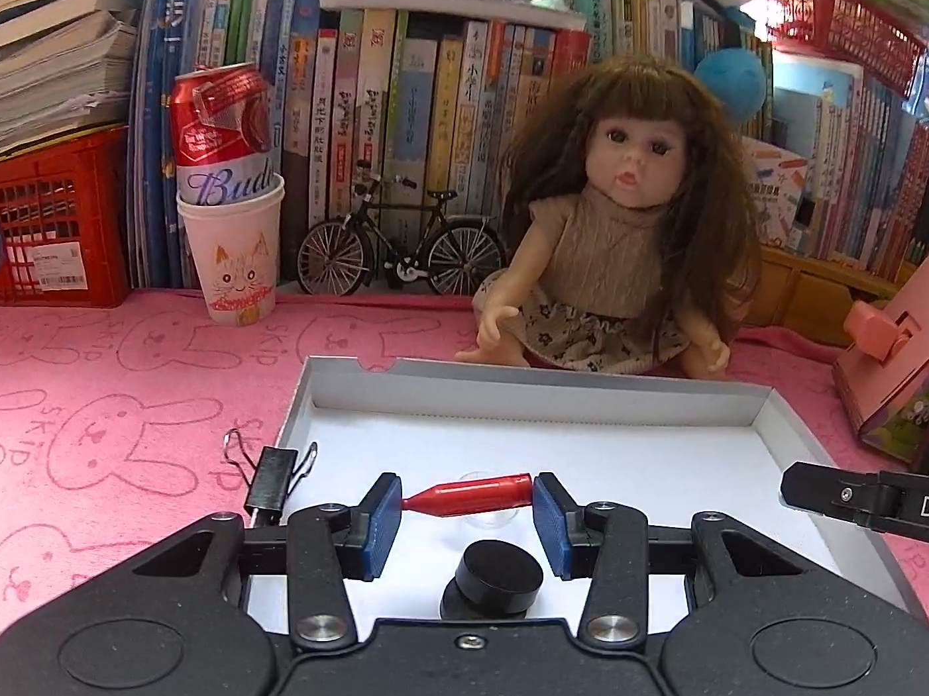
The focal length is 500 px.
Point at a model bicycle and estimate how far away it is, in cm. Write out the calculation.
Location: (457, 251)
Endpoints: (311, 227), (490, 227)
Size in the image = 490 - 311 = 179 px
Real size ≈ 14.8 cm
Depth = focal length · real size / size in the image = 500 · 14.8 / 179 = 41.3 cm
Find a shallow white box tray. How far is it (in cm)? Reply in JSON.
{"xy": [674, 449], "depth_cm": 28.2}
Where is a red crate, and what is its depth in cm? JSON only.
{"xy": [77, 222], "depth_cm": 29.4}
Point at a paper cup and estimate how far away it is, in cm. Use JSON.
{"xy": [232, 240], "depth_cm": 29.1}
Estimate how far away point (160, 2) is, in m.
0.235
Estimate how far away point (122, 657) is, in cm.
4.4
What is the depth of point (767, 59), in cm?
36.6
